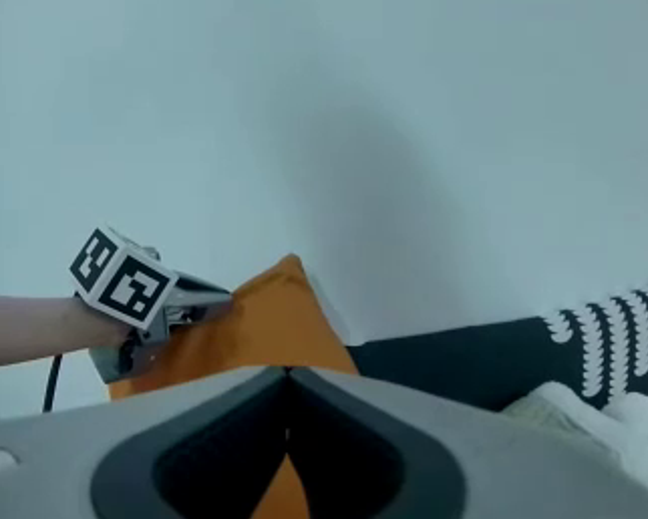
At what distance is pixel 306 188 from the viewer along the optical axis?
1.706ft

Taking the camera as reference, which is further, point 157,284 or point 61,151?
point 61,151

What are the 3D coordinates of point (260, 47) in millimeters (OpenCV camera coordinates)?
(-109, -379, 453)

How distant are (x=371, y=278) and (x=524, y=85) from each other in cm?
44.4

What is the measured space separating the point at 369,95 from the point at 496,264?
0.38m

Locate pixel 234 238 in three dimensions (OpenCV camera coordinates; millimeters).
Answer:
(-169, -38, 555)

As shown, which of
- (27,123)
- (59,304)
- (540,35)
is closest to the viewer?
(59,304)

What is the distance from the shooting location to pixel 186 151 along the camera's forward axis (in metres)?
0.52

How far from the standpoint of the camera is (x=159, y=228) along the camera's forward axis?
1.849ft

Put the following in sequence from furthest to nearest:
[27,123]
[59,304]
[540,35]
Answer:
[27,123] → [540,35] → [59,304]

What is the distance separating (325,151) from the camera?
0.50 m

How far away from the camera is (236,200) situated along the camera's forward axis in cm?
53.6

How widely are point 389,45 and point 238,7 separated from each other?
0.29 metres

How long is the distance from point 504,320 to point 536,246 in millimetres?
150

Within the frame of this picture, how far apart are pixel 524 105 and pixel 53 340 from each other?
731mm

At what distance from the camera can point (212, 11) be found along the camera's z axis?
435 millimetres

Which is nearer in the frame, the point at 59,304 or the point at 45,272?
the point at 59,304

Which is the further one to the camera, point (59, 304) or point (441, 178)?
point (441, 178)

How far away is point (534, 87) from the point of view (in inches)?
17.02

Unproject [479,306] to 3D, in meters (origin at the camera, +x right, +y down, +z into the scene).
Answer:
(0.290, 0.093, 0.545)

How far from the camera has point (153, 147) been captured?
1.702 feet

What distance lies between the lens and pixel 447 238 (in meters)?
0.52

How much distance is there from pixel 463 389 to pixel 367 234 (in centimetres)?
31.9
